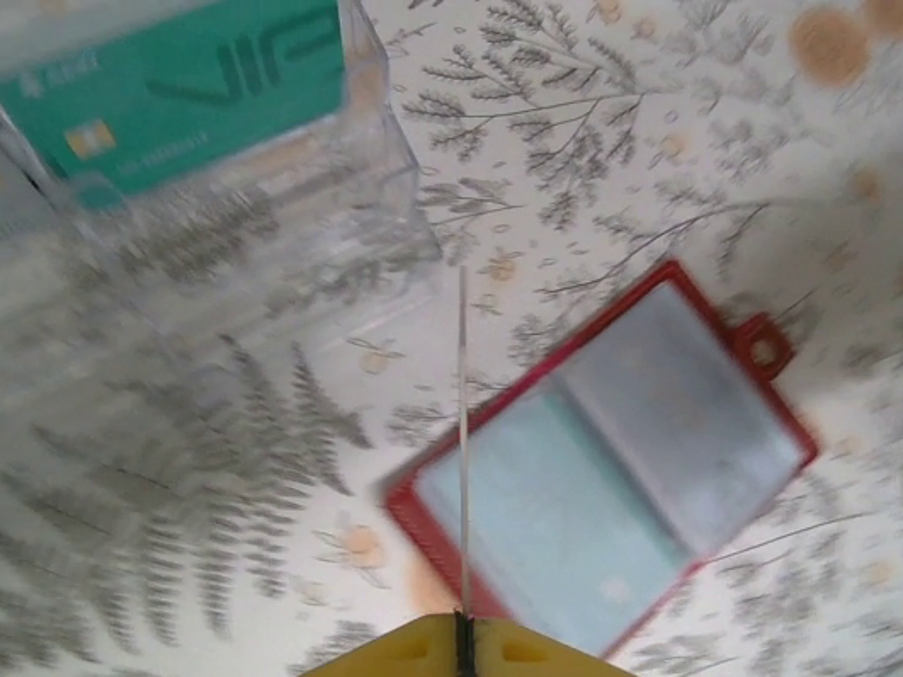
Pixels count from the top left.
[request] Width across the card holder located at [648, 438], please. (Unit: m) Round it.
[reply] 0.10 meters
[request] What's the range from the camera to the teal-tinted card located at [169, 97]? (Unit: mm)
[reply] 173 millimeters
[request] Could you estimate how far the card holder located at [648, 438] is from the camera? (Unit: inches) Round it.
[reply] 10 inches
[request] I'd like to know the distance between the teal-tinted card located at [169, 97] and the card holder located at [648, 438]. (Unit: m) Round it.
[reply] 0.20 meters
